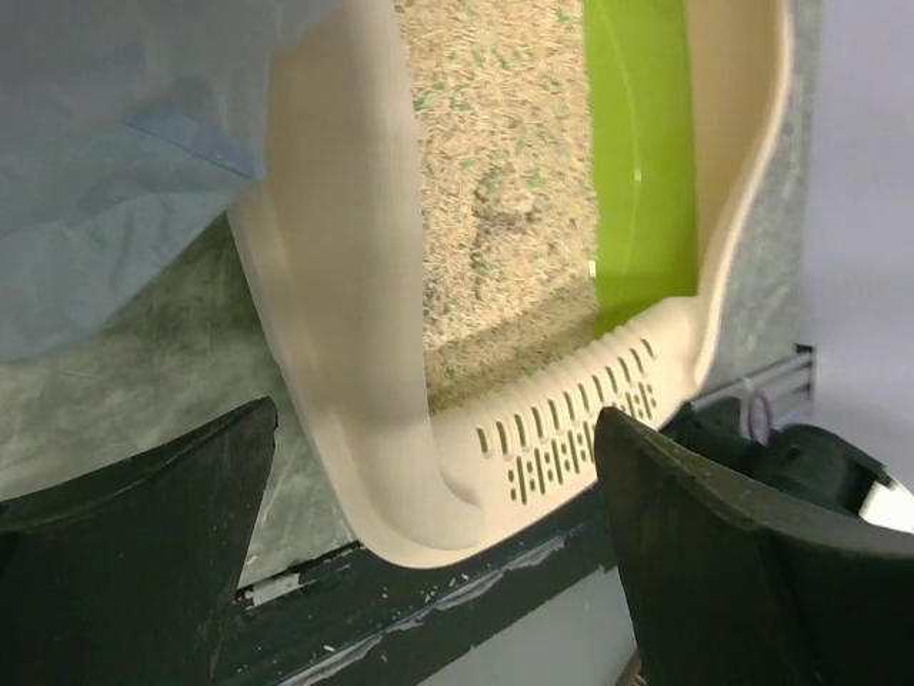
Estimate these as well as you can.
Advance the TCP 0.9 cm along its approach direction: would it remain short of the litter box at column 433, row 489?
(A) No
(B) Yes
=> B
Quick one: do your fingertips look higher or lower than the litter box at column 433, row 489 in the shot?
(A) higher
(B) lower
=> A
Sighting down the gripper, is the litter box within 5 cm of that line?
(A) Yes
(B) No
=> B
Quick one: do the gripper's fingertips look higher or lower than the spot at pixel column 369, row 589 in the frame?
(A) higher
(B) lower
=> A
